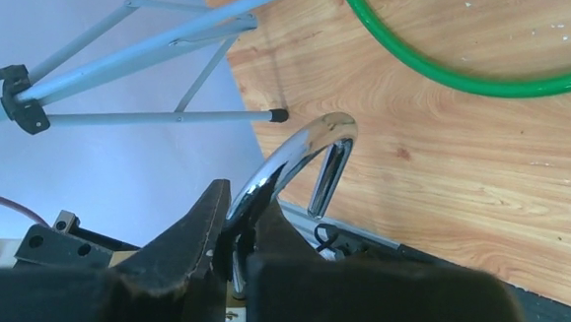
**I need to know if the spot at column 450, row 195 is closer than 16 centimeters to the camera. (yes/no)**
No.

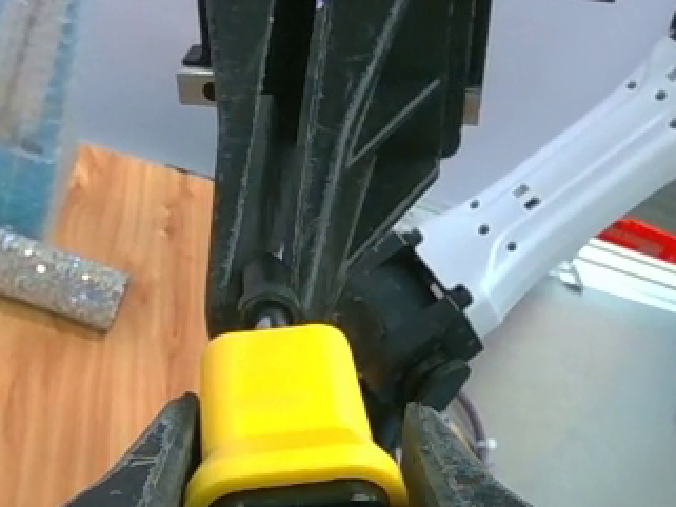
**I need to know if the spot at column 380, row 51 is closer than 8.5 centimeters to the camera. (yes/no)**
No.

